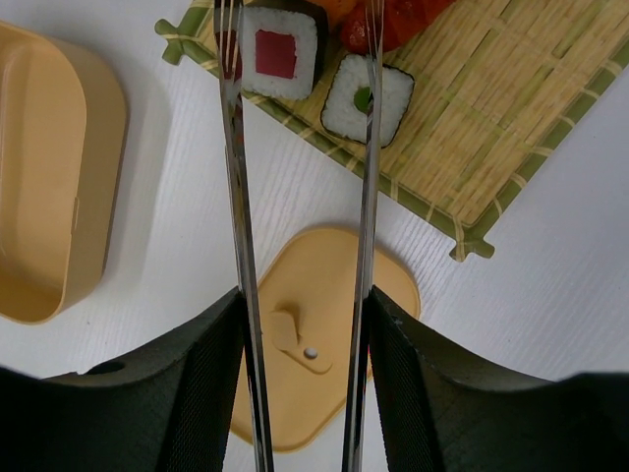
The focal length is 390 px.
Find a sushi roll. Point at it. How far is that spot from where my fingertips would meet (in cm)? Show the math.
Where the fingertips would meet: at (304, 291), depth ≈ 14.9 cm
Sushi roll: at (285, 31), depth ≈ 18.4 cm
Forward = object depth - fingertip depth = 18.4 - 14.9 = 3.5 cm
Right of the fingertips ≈ -1.0 cm
Down from the fingertips ≈ -12.0 cm
Straight-line distance = √(forward² + right² + down²) = √(3.5² + (-1.0)² + (-12.0)²) = 12.5 cm
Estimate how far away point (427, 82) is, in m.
0.21
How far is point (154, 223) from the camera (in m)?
0.27
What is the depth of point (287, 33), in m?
0.18
